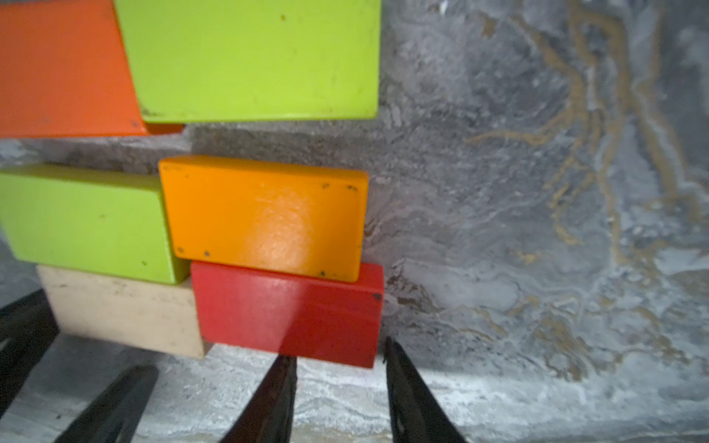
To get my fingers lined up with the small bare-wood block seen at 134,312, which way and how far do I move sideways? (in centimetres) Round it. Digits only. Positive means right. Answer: -7
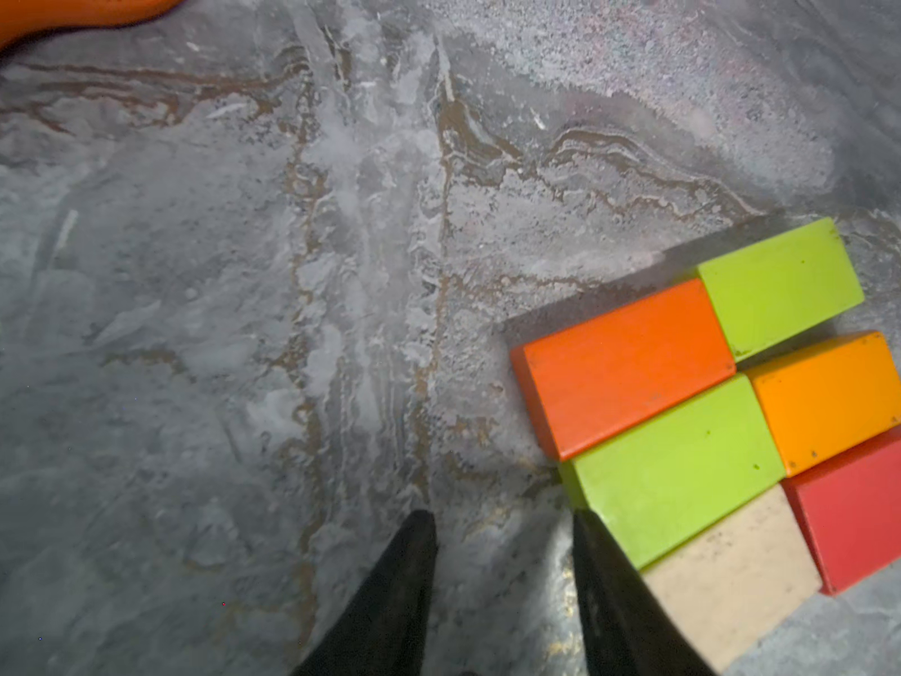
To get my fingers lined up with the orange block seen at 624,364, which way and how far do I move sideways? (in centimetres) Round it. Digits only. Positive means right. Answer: 3
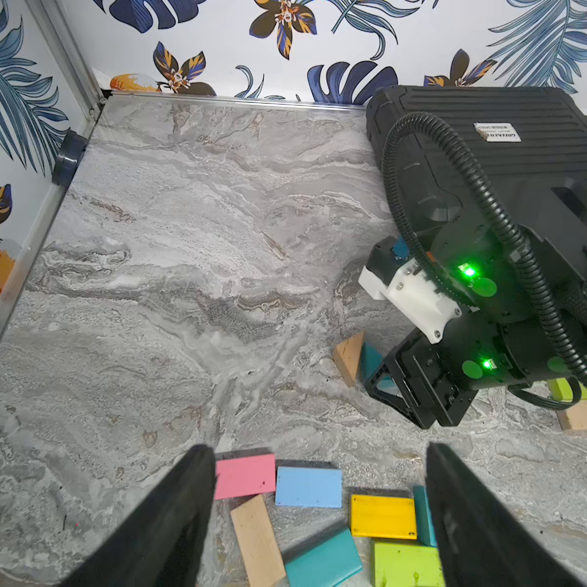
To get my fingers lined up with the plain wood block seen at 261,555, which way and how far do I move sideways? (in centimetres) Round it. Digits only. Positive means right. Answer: -5
